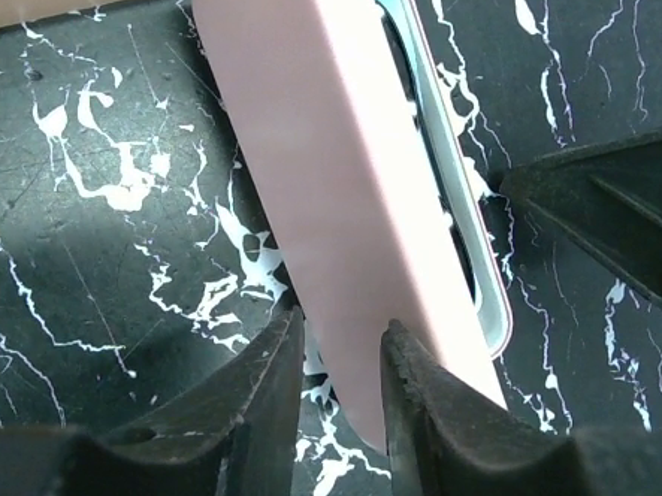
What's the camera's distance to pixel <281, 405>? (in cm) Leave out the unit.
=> 10.9
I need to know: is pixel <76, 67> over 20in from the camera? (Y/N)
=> N
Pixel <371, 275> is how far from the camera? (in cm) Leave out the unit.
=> 15.3
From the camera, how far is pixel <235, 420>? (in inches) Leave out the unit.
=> 3.2
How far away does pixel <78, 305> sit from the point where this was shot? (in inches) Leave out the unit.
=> 7.4
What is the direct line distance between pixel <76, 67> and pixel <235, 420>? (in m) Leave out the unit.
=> 0.148
